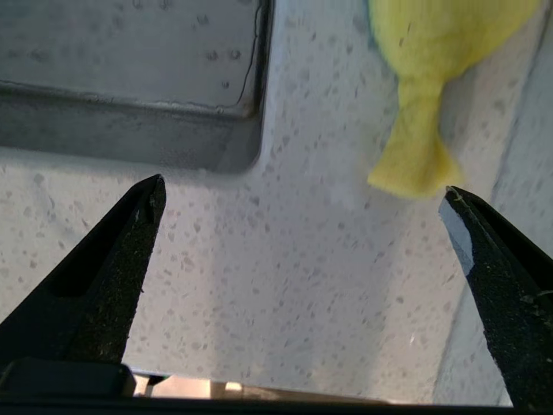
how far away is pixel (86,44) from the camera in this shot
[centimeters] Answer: About 34.7 cm
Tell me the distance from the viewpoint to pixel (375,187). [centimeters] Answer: About 15.9 cm
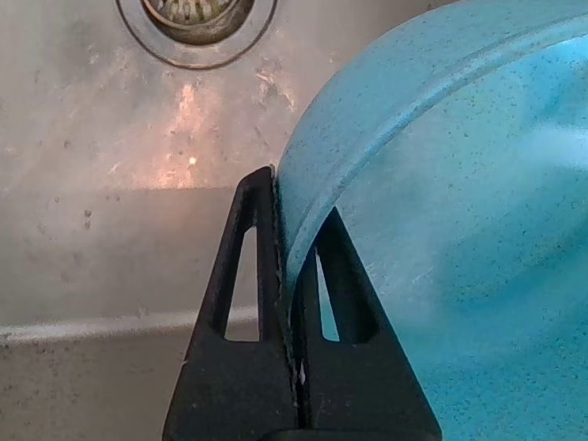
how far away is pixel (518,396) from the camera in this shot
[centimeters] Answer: About 16.0 cm
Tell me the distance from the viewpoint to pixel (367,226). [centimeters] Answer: About 17.2 cm
